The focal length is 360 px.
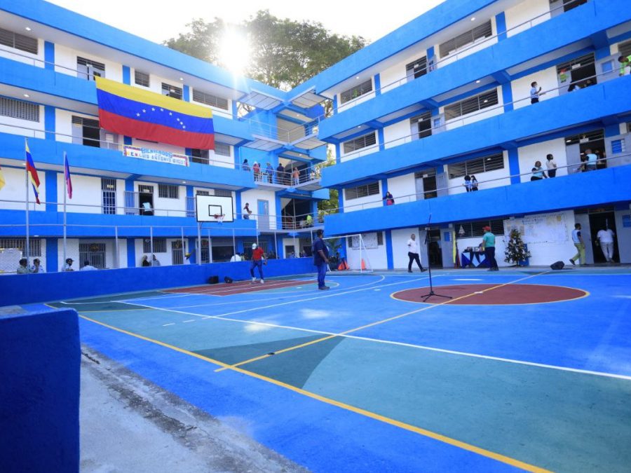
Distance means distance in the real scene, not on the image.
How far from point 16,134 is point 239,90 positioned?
47.8ft

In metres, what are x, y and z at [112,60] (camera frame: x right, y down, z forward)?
(-12.53, -10.84, 21.69)

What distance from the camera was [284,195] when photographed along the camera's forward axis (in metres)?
32.0

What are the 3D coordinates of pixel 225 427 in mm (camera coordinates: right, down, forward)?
(-764, 1609, 3010)

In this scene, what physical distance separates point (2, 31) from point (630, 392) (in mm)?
26558

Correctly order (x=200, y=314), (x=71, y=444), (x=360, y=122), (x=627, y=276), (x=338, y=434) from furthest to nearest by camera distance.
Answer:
(x=360, y=122) → (x=627, y=276) → (x=200, y=314) → (x=338, y=434) → (x=71, y=444)

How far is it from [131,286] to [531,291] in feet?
52.0

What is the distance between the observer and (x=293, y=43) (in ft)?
102

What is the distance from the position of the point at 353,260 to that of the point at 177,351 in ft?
68.9

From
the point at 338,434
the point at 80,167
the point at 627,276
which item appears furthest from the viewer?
the point at 80,167

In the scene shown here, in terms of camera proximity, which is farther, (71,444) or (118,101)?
(118,101)

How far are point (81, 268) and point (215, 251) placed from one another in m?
8.37

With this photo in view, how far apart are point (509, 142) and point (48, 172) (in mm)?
23663

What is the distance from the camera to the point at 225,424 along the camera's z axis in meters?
3.06

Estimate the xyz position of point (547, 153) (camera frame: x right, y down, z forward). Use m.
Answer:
(11.04, -3.95, 17.74)

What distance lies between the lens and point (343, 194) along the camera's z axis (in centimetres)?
2685

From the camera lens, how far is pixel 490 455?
2.51 metres

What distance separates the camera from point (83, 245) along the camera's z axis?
19460 millimetres

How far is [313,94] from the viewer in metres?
28.0

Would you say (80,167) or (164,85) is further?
(164,85)

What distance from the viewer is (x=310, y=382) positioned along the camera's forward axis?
155 inches

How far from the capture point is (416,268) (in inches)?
856

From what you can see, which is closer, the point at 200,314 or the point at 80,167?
the point at 200,314
